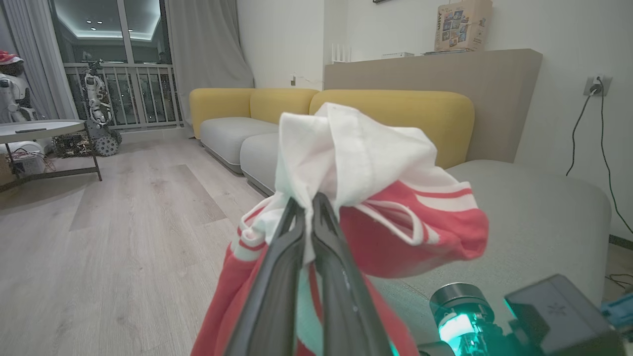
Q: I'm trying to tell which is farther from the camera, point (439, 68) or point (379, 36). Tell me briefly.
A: That would be point (379, 36).
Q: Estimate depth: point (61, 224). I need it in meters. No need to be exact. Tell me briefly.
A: 1.3 m from the camera.
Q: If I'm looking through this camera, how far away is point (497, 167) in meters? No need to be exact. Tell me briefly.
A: Approximately 1.1 m.
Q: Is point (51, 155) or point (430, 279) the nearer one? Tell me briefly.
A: Point (430, 279), by the look of it.
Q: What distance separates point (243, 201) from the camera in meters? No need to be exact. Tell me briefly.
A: Roughly 1.6 m from the viewpoint.
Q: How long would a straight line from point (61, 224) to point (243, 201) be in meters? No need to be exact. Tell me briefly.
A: I get 1.0 m.
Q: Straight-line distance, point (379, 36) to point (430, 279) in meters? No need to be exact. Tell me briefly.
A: Close to 2.1 m.
